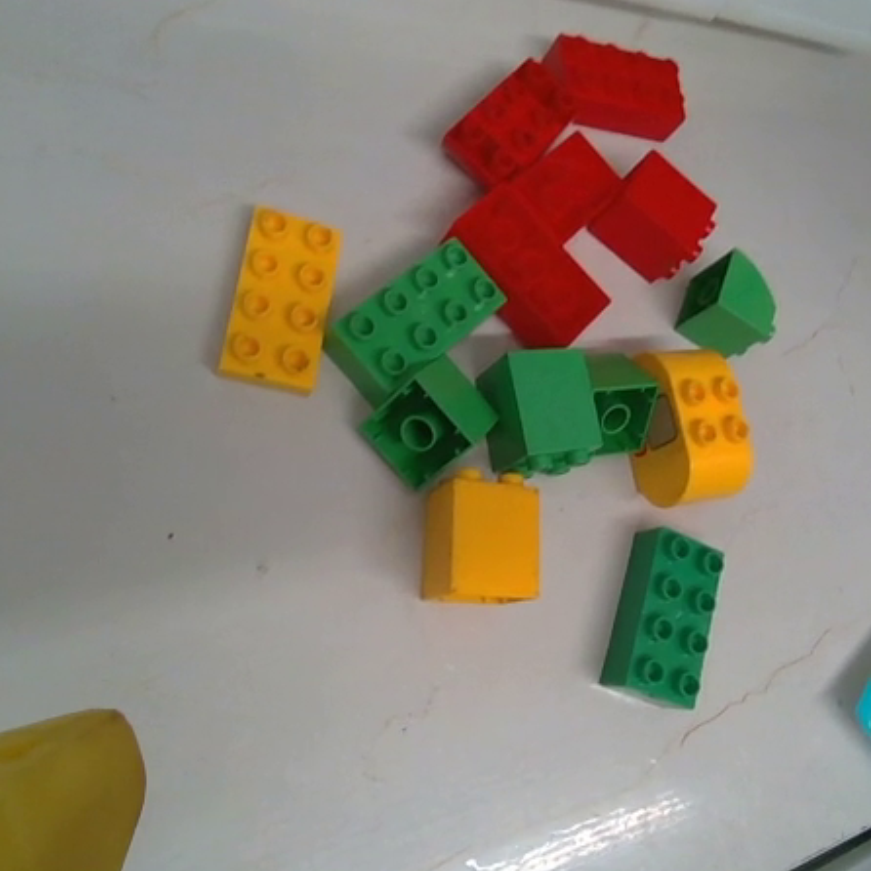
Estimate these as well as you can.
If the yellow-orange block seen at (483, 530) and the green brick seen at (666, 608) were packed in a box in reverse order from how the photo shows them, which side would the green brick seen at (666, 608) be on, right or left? Left.
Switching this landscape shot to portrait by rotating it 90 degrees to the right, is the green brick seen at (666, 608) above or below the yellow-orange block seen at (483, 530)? Below.
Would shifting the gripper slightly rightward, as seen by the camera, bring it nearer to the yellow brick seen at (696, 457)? Yes.
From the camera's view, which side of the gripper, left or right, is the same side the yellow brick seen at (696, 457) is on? Right.
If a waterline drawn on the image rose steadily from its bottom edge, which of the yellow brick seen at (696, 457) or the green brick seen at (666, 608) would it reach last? The yellow brick.
